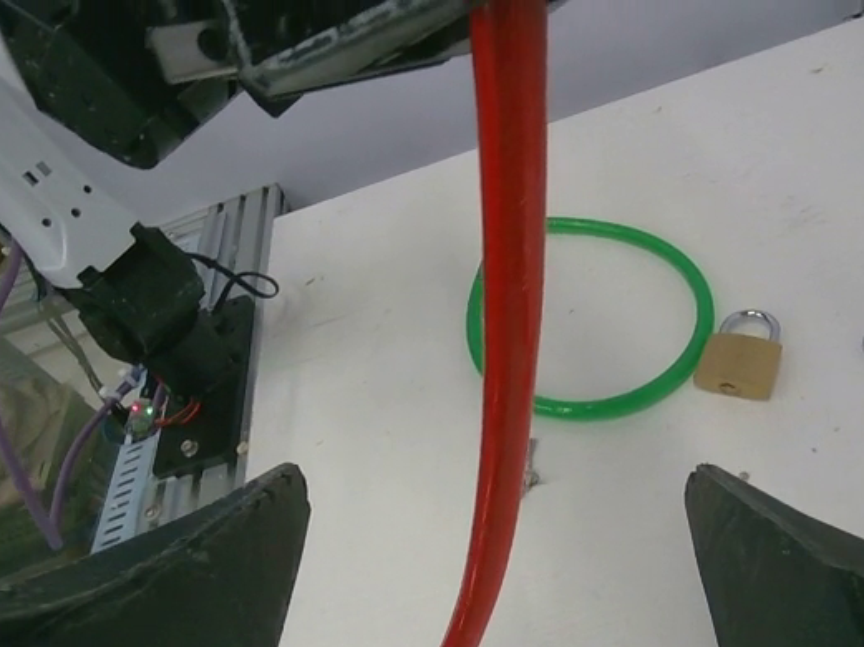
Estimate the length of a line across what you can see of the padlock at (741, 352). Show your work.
True size ≈ 4.7 cm
Edges: (707, 344), (779, 362)
Apparent size = √((779 - 707)² + (362 - 344)²) = 74 px
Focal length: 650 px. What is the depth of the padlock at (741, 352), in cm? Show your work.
Depth = focal length · true size / apparent size = 650 · 4.7 / 74 = 41.3 cm
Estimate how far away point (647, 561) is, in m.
0.365
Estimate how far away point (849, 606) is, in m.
0.081
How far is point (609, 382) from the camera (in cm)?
45.1
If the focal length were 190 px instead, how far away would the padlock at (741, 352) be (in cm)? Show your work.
Depth = focal length · true size / apparent size = 190 · 4.7 / 74 = 12.1 cm
